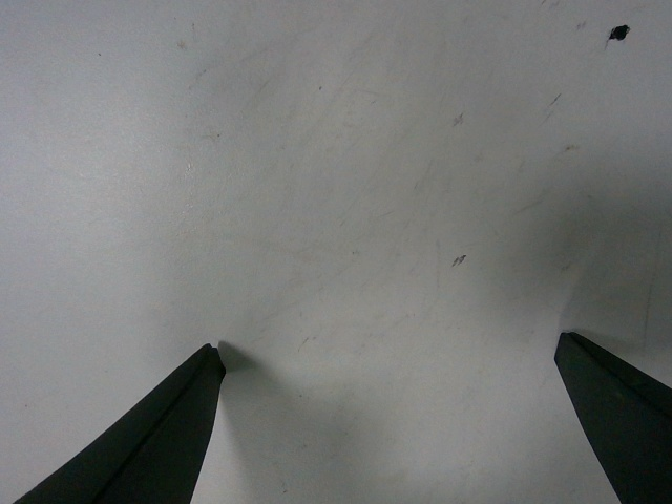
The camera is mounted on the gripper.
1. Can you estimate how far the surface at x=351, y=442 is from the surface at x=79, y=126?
3.9 inches.
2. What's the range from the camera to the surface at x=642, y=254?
3.8 inches.
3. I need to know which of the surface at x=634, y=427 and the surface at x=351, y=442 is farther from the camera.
The surface at x=351, y=442.
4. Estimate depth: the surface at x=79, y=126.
3.6 inches.
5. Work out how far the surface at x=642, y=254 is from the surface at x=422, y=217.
2.0 inches.
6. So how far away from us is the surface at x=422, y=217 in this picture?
3.7 inches.
